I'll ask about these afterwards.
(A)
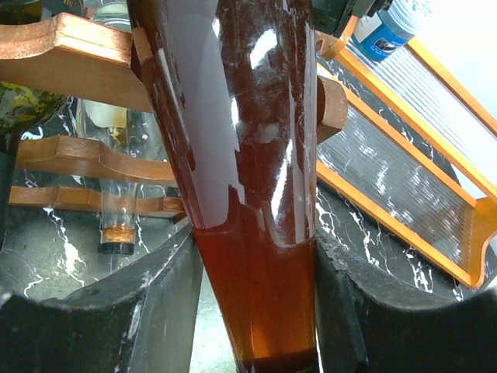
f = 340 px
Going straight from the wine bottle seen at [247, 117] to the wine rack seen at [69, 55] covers 7.8 centimeters.
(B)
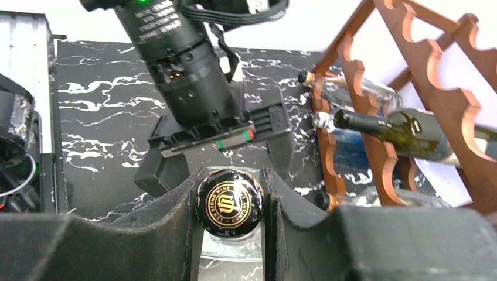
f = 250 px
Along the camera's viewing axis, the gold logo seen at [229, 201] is 10.7 centimeters out.
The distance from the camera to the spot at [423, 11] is 48.2 centimeters.
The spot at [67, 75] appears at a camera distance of 41.2 centimeters.
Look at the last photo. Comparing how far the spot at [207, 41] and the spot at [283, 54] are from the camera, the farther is the spot at [283, 54].
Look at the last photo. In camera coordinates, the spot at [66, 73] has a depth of 41.6 centimeters.
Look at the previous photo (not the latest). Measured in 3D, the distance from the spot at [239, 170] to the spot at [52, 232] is 29.9 centimeters.
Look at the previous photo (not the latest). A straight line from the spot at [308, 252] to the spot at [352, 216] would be 43.5 centimeters long.
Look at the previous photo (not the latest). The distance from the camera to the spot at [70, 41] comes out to 12.6 centimeters.
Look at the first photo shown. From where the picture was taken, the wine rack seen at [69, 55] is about 12.9 centimeters away.
